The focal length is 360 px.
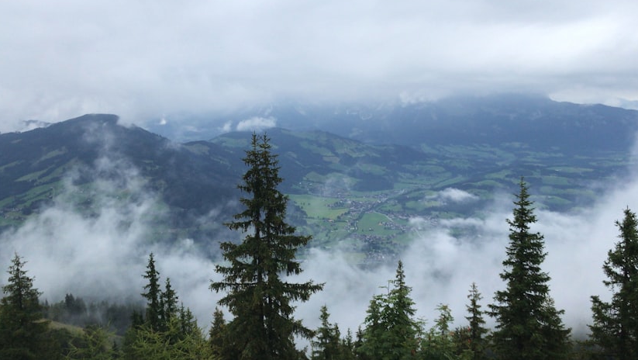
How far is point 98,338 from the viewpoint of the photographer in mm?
12579

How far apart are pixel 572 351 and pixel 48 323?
35.4m

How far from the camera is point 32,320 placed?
26.9 metres

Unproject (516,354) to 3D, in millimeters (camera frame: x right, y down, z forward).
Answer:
(10578, 9436, 19782)

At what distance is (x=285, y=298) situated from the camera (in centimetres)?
1771

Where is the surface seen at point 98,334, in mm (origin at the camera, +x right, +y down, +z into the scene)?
(-7904, 5539, 12684)

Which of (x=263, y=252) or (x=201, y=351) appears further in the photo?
(x=263, y=252)

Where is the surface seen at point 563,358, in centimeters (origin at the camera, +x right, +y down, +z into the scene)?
(1296, 952, 1968)

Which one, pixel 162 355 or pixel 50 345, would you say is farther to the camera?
pixel 50 345

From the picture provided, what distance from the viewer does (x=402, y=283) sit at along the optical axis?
1273 cm

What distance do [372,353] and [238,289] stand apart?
28.7 feet

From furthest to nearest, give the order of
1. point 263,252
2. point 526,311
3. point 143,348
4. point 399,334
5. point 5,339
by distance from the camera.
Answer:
1. point 5,339
2. point 526,311
3. point 263,252
4. point 143,348
5. point 399,334

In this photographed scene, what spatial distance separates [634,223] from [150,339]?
2627cm

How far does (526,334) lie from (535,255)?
165 inches

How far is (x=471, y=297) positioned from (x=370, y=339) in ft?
96.4

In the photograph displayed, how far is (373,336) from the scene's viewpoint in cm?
1203

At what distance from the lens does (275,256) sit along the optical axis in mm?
17867

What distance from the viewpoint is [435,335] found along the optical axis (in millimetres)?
11627

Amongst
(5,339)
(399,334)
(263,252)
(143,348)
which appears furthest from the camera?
(5,339)

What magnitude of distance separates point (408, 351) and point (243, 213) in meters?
9.52

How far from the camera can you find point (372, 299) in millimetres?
12321

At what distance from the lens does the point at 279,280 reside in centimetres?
1748
